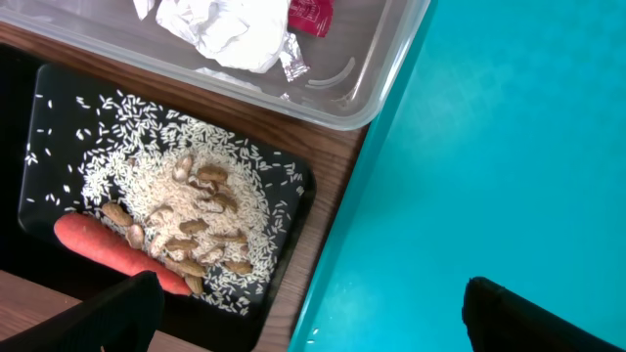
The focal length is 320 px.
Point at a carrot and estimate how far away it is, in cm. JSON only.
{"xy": [83, 235], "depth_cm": 27.8}
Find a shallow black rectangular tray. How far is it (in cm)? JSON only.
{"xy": [35, 258], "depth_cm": 29.9}
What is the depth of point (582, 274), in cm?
26.6
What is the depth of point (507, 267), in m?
0.271
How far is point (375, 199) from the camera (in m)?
0.269
